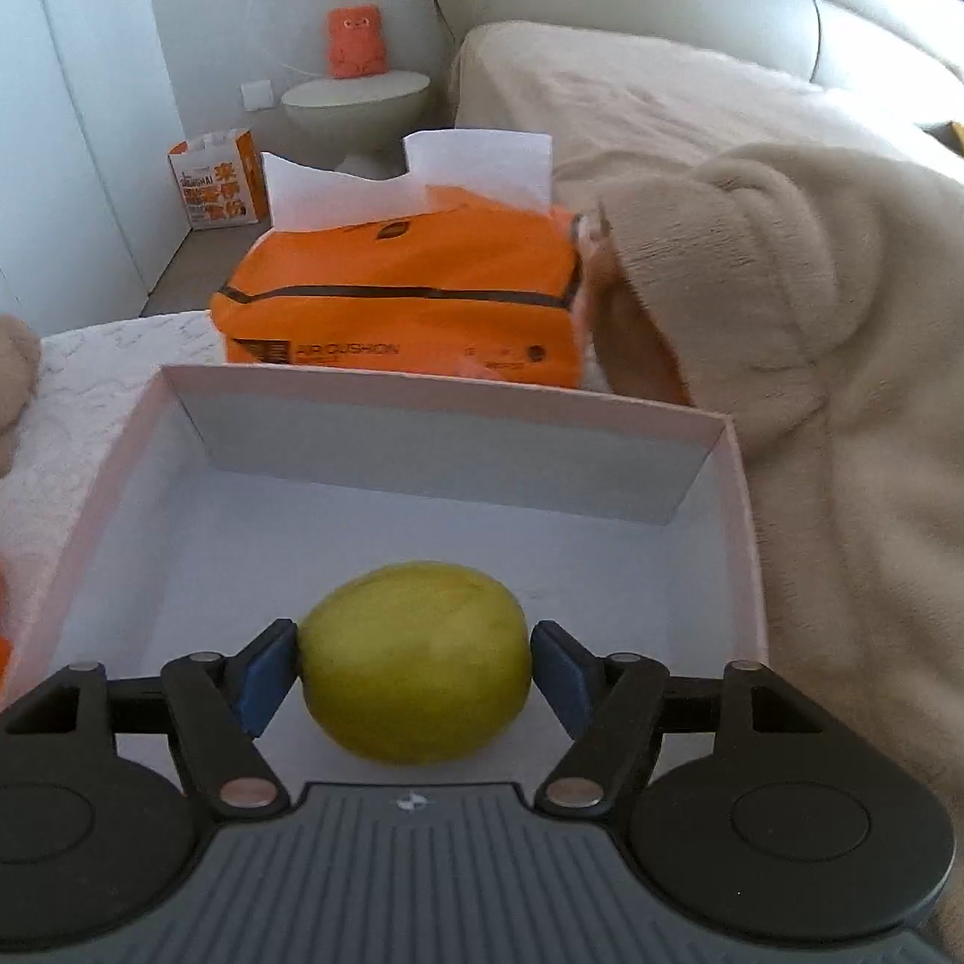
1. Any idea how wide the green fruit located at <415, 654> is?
47 mm
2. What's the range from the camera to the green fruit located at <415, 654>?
101 mm
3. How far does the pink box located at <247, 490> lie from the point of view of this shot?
225 mm
